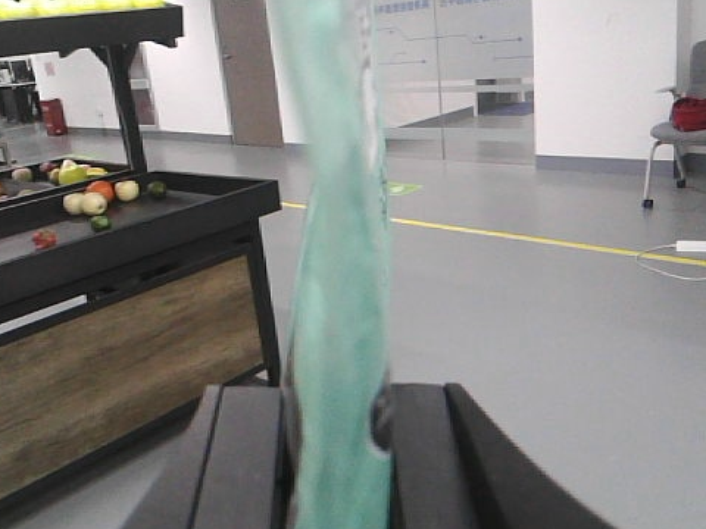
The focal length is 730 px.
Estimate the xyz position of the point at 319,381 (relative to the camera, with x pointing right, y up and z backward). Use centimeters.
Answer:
(-0.4, -1.3, -8.1)

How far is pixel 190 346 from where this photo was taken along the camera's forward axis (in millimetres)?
2202

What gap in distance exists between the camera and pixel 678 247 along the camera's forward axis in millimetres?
3378

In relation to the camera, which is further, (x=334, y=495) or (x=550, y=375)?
(x=550, y=375)

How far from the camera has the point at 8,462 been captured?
185.2 centimetres

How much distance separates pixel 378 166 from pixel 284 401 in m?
0.034

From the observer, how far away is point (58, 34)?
6.522ft

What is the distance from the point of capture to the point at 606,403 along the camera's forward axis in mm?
2183

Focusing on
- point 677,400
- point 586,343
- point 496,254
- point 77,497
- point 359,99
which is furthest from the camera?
point 496,254

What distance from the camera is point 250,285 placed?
2334mm

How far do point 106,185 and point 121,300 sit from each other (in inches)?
26.50

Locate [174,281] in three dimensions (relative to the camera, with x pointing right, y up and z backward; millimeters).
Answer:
(-525, -50, -2120)

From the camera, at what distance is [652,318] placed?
8.872 ft

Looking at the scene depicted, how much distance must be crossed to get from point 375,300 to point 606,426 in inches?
84.83

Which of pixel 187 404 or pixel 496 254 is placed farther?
pixel 496 254

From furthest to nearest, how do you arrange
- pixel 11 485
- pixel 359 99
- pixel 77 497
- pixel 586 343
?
pixel 586 343
pixel 77 497
pixel 11 485
pixel 359 99

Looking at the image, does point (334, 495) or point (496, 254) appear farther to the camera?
point (496, 254)

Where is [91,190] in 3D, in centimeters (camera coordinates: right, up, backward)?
(-90.0, 25.7, -247.7)

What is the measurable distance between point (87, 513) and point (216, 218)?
34.82 inches

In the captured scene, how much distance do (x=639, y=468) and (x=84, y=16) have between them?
6.330ft

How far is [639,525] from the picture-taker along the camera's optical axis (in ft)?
5.521

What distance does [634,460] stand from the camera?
1909mm

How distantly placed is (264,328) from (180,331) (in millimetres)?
326
